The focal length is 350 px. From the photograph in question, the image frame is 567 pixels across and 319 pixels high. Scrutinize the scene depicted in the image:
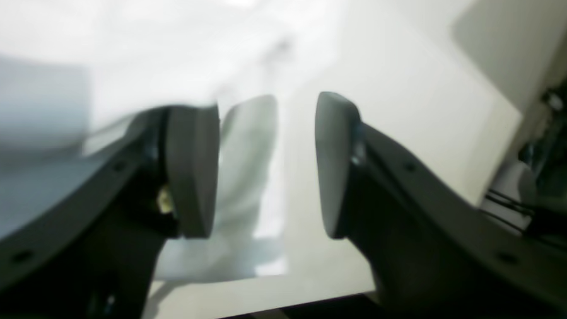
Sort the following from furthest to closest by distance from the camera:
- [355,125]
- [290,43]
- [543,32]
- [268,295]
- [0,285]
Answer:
1. [543,32]
2. [268,295]
3. [290,43]
4. [355,125]
5. [0,285]

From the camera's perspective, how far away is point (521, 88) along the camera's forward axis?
314 millimetres

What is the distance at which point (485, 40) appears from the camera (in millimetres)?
243

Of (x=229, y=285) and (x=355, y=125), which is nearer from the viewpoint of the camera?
(x=355, y=125)

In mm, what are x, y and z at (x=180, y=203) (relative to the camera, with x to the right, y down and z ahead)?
(-26, 11, 90)

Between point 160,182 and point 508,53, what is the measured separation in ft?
0.964

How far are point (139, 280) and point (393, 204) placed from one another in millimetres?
60

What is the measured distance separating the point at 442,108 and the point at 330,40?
0.125 m

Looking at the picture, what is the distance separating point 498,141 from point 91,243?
35.8cm

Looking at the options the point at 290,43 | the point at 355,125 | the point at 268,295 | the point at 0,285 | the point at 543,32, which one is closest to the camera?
the point at 0,285

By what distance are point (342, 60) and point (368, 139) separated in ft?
0.318

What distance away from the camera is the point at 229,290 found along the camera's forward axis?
189 mm

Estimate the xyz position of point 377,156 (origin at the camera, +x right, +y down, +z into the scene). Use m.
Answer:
(0.022, -0.001, 0.081)

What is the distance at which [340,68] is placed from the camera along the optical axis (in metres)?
0.173

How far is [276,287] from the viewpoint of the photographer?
21.2 cm

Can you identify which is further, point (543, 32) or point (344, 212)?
point (543, 32)

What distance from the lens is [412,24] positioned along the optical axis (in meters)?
0.190

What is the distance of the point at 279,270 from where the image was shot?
0.208 metres

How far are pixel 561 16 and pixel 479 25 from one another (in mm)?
144

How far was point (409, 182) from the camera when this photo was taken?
0.072 meters

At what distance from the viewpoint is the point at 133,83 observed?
123 millimetres

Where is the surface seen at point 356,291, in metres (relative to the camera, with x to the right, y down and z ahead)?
(0.055, 0.100, 0.270)

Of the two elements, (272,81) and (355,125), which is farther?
(272,81)
